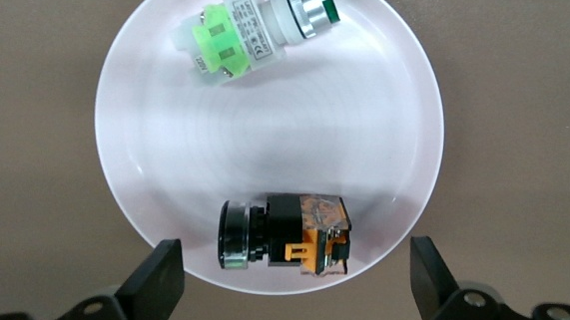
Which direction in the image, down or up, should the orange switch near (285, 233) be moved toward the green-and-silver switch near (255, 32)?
Up.

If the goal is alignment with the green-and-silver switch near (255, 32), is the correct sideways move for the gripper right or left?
Left.

